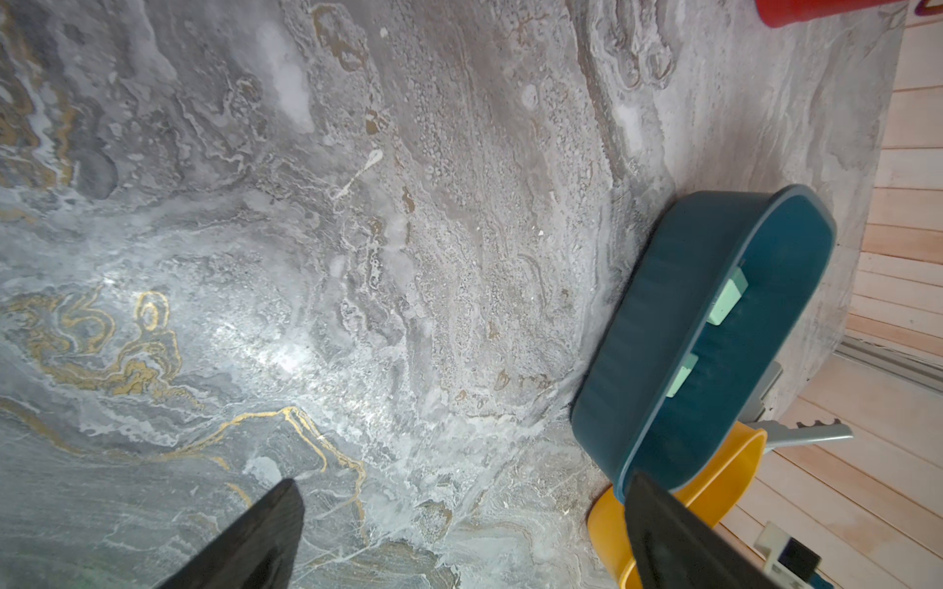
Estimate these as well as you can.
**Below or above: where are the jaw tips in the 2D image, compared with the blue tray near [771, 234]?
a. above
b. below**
b. below

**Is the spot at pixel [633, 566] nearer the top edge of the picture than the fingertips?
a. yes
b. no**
b. no

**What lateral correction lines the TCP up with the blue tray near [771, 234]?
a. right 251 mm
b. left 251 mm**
a. right 251 mm

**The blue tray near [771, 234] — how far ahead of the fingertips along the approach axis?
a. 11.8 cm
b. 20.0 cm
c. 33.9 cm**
b. 20.0 cm

